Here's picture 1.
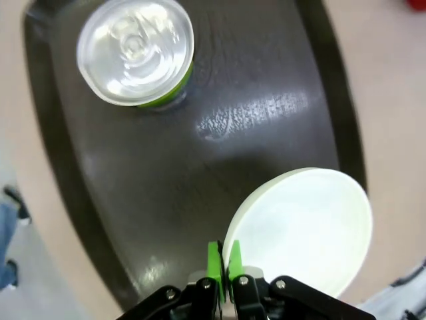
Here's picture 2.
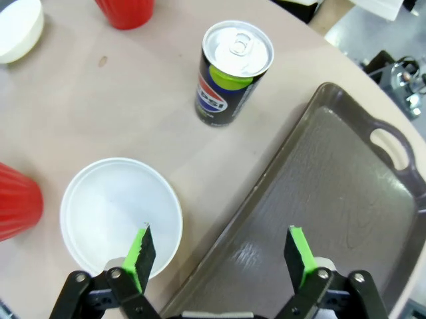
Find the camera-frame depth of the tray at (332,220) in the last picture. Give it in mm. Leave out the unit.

260

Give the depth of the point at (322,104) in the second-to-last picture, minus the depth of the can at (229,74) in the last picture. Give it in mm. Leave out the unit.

75

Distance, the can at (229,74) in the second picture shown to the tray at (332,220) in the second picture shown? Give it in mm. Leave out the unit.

211

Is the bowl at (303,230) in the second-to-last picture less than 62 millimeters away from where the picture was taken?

no

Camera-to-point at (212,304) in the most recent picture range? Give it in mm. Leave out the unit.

232

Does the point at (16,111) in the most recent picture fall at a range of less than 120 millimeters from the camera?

no

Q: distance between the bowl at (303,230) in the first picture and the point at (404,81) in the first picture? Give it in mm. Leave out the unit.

288

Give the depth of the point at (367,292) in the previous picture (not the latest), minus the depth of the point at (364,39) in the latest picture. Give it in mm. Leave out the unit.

-904

